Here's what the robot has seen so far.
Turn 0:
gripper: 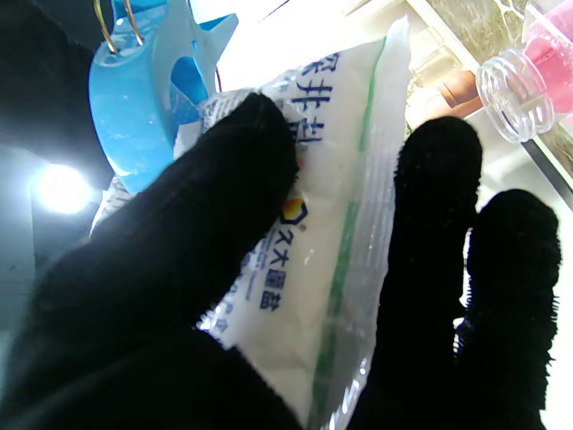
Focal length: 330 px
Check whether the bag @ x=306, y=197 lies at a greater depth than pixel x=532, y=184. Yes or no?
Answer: No
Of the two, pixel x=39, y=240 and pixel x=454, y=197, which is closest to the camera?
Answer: Pixel x=454, y=197
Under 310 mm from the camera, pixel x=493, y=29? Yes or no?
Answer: No
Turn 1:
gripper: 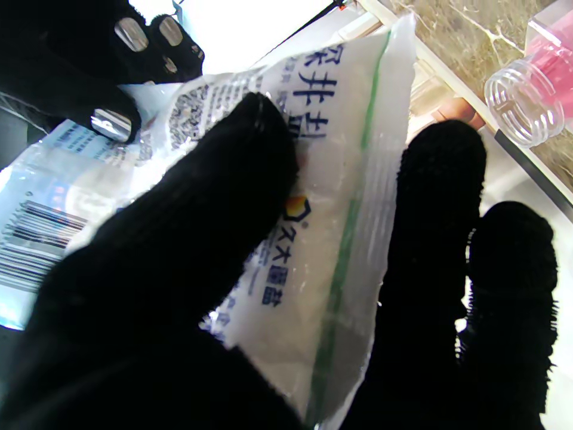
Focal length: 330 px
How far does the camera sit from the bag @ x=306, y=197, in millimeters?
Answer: 82 mm
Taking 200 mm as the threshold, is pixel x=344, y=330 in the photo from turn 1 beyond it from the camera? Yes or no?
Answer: No
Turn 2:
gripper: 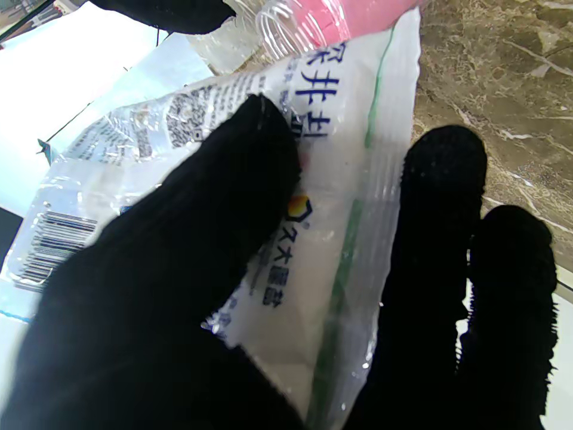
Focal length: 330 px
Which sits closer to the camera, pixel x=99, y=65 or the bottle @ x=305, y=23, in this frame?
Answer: The bottle @ x=305, y=23
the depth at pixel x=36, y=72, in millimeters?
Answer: 2593 mm
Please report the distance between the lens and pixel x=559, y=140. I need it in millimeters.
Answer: 246 mm
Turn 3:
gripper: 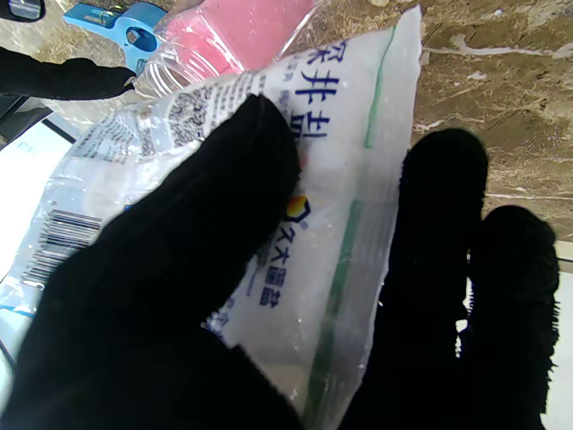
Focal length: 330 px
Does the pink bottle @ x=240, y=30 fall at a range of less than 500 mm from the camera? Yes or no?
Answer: Yes
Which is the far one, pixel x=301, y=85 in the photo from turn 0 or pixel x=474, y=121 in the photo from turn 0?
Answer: Pixel x=474, y=121 in the photo from turn 0
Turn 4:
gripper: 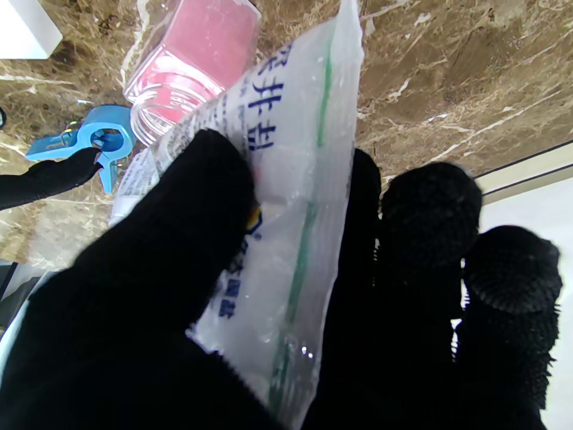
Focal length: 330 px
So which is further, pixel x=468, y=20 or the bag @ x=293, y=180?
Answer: Pixel x=468, y=20
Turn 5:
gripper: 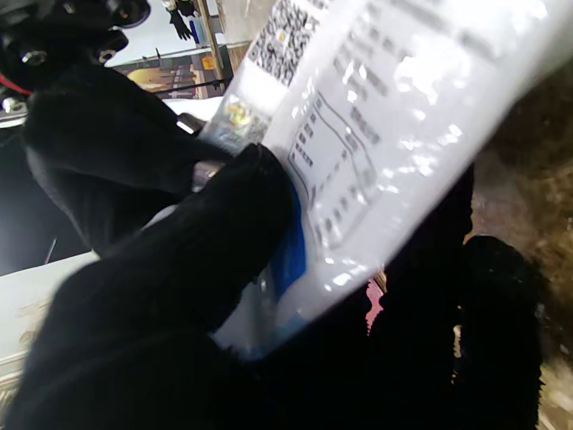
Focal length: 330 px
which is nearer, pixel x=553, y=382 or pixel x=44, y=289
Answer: Pixel x=553, y=382
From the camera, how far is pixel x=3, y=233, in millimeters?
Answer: 2959 mm
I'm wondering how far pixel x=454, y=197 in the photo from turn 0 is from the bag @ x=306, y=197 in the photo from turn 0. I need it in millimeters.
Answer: 37 mm
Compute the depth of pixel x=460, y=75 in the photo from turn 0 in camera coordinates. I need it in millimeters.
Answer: 657 mm
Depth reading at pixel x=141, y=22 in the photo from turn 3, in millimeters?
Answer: 342 mm
